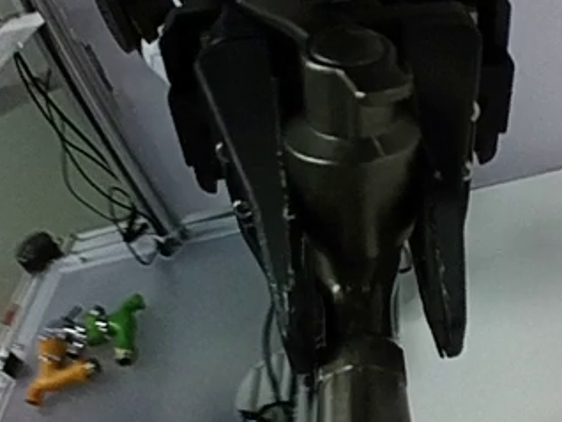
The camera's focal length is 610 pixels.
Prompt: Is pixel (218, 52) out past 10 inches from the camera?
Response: no

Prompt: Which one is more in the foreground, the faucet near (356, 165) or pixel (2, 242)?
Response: faucet near (356, 165)

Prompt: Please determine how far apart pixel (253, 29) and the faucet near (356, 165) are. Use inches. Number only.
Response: 2

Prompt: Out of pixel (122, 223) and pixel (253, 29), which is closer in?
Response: pixel (253, 29)

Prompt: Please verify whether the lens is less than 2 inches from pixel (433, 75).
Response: no

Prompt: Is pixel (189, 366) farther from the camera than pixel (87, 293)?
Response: no

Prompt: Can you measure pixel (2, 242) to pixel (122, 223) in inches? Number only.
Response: 32

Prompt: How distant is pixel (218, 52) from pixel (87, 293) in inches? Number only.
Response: 29

